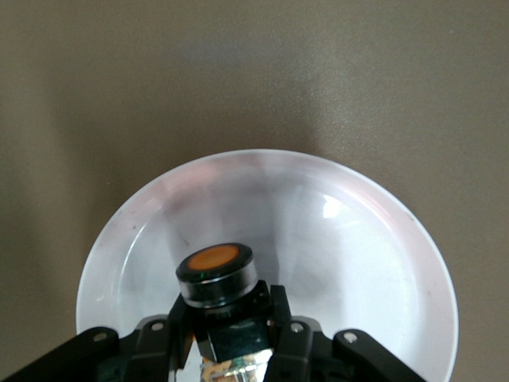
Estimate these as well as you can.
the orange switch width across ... 3.3 centimeters.
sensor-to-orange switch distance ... 12.7 centimeters.
